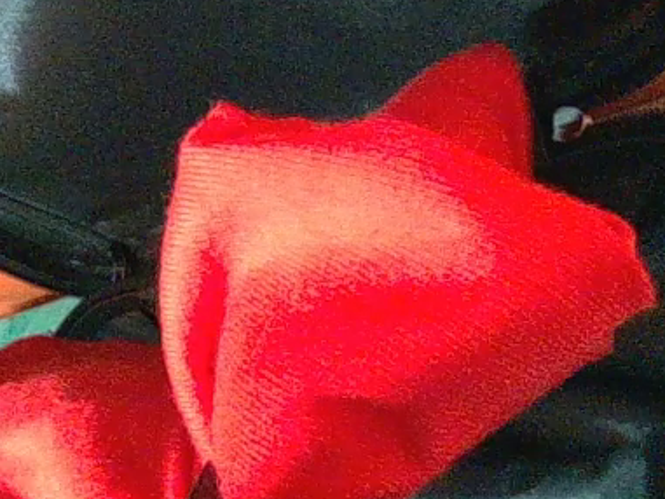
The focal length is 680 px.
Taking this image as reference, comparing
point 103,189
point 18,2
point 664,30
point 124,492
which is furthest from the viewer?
point 103,189

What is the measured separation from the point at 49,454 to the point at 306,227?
0.117m

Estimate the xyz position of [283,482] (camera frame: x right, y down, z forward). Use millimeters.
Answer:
(-5, 23, 67)

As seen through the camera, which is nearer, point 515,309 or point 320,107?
point 515,309

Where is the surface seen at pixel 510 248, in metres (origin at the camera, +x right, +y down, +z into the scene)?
(0.016, 0.000, 0.064)

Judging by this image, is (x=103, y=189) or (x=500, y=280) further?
(x=103, y=189)

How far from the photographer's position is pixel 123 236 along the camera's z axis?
0.382 m

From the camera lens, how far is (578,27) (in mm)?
210

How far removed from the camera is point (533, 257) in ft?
0.212

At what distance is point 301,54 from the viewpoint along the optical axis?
0.768ft

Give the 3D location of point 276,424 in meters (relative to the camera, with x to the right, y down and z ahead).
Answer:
(-0.006, 0.018, 0.068)

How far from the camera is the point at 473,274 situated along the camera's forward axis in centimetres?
6.5

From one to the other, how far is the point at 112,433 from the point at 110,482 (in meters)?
0.013

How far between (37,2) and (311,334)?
20.7 cm

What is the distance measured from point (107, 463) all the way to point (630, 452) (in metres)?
0.166

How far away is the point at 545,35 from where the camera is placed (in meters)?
0.215

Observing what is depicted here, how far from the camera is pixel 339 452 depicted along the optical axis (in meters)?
0.069

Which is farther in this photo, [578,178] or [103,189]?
[103,189]

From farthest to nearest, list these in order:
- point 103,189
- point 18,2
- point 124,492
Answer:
point 103,189
point 18,2
point 124,492

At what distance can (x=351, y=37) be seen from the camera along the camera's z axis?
8.84 inches

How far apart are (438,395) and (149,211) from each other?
0.996 feet

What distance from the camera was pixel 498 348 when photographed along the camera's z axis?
0.226 feet

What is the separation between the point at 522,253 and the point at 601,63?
17.4 cm
